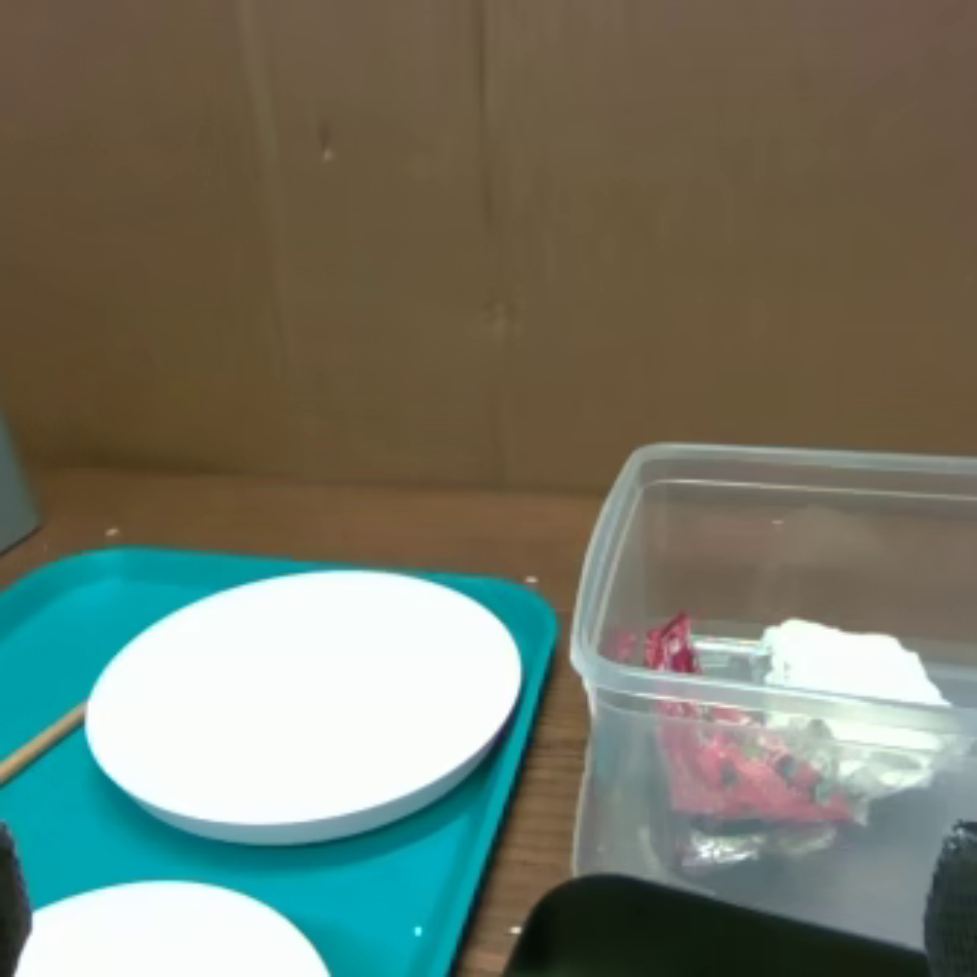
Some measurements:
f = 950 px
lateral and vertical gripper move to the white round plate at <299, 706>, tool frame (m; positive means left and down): 0.077, 0.176
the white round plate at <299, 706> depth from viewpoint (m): 0.418
